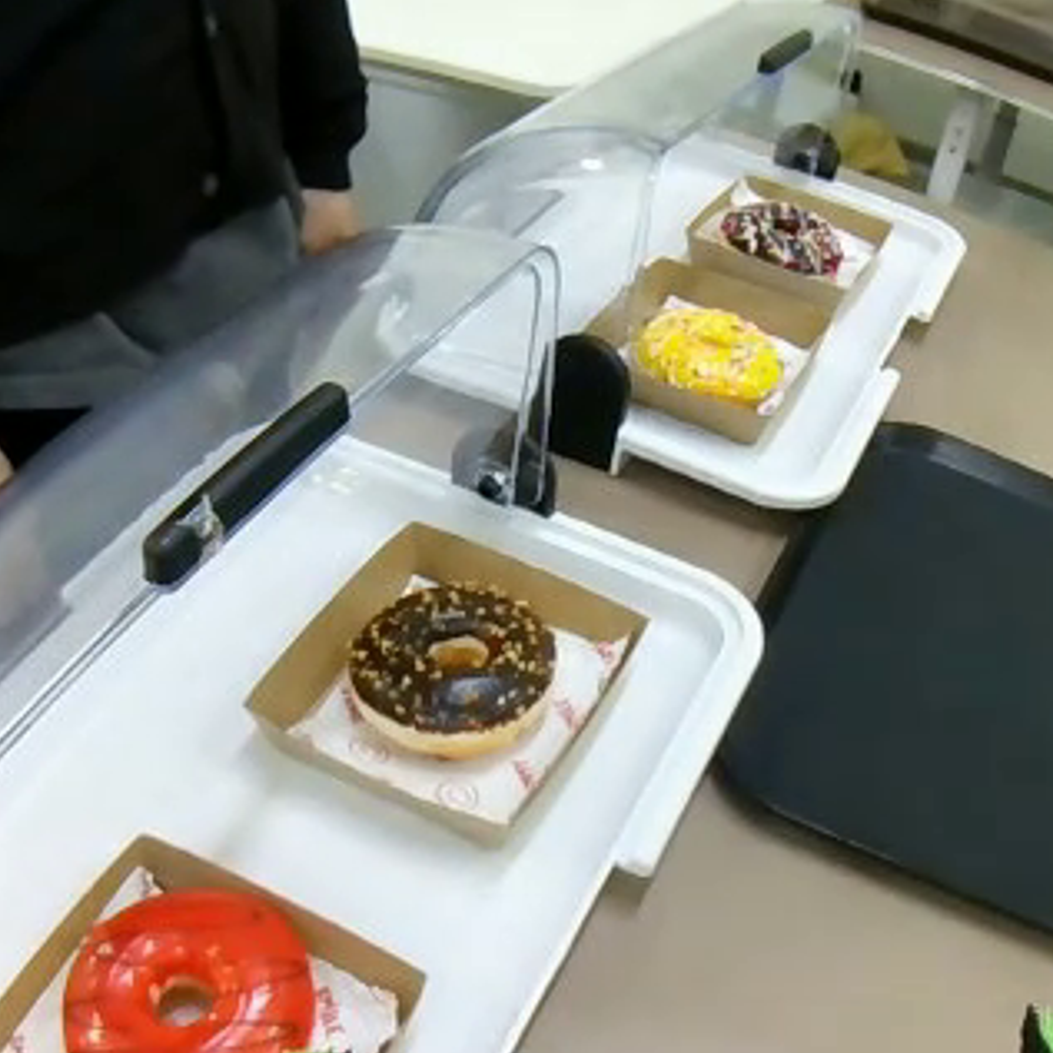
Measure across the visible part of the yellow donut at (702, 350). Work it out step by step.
Physical size: about 8.7 cm
Edges: (640, 337), (777, 365)
Size in the image = sqrt((777 - 640)^2 + (365 - 337)^2) = 140 px
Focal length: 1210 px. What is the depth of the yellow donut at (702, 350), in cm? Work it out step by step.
Distance = focal length * physical size / size in the image = 1210 * 8.7 / 140 = 75.2 cm
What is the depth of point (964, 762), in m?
0.584
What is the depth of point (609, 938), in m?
0.489
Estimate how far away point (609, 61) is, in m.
1.133
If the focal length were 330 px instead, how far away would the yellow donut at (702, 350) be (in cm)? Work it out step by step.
Distance = focal length * physical size / size in the image = 330 * 8.7 / 140 = 20.5 cm
